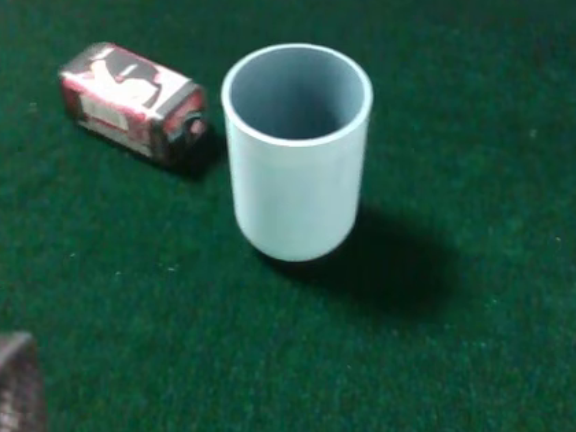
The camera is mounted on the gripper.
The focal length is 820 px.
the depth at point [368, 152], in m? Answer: about 0.512 metres
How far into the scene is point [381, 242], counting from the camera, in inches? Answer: about 18.4 inches
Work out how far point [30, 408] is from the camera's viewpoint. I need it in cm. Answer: about 11.7 centimetres
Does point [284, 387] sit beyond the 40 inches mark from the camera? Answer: no
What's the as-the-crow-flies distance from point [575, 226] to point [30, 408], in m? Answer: about 0.409 metres
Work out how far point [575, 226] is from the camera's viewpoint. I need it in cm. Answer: about 47.2 centimetres
